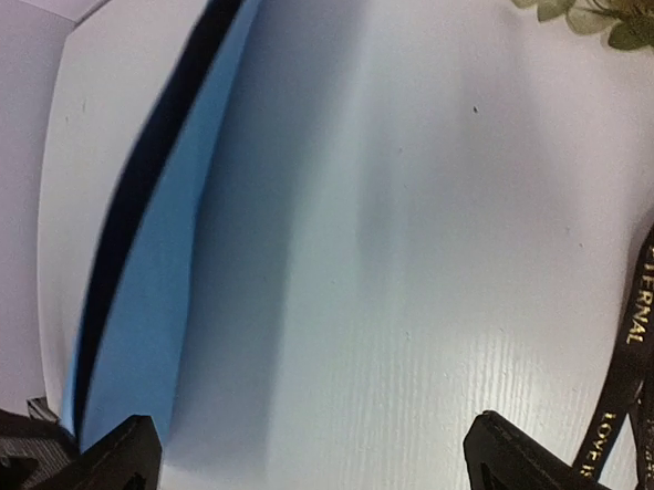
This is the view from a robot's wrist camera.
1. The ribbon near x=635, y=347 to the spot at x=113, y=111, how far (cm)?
57.5 centimeters
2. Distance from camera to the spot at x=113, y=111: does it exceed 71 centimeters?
No
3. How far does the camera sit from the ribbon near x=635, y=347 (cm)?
17.2 centimeters
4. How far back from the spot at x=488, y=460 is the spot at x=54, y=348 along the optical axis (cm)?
41.1 centimeters
